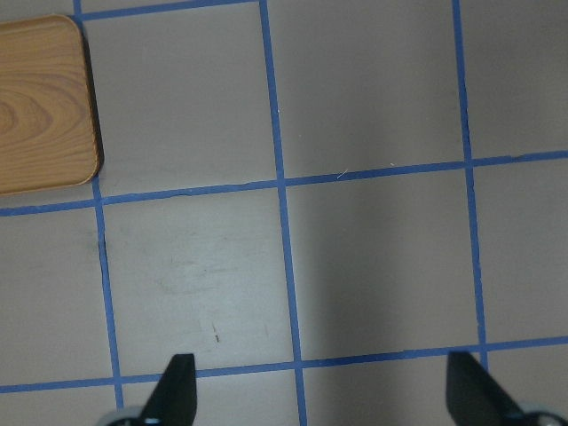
> Need depth of the surface at (348, 226) from the camera.
(a) 17 centimetres
(b) 53 centimetres
(c) 30 centimetres
(d) 93 centimetres
b
> What's the camera's distance to the surface at (351, 255)?
(a) 113 centimetres
(b) 53 centimetres
b
> The surface at (457, 344) — depth?
(a) 53 centimetres
(b) 31 centimetres
a
> Along the viewing direction, how far away is the surface at (383, 333)?
(a) 53 centimetres
(b) 83 centimetres
(c) 34 centimetres
(d) 128 centimetres
a
> If I'm looking through this camera, how far away is the surface at (36, 344)?
(a) 93 centimetres
(b) 54 centimetres
b
> How much distance separates the camera from the surface at (173, 205)?
(a) 80 centimetres
(b) 54 centimetres
b
